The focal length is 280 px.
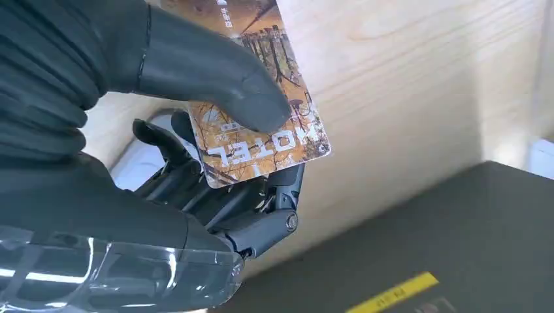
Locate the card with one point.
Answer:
[261,153]

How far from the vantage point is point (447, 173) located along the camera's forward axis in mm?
308
